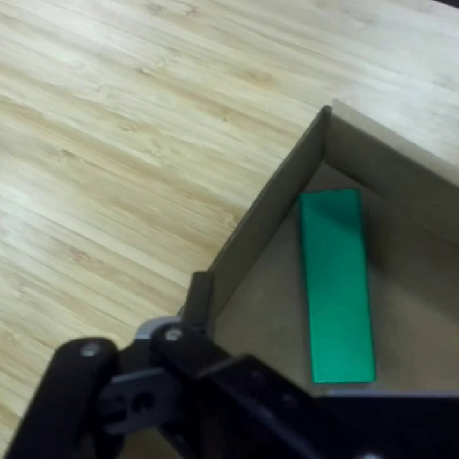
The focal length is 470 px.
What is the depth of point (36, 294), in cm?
26.4
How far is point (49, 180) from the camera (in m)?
0.270
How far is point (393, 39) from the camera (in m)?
0.250
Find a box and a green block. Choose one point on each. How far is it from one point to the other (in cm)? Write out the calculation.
Box: pixel (451, 233), depth: about 22.4 cm
Green block: pixel (332, 241), depth: about 22.2 cm
Difference in the image plane: about 5.7 cm
Depth difference = 22.4 - 22.2 = 0.2 cm
Straight-line distance = sqrt(difference in the image plane^2 + depth difference^2) = sqrt(5.7^2 + 0.2^2) = 5.7 cm
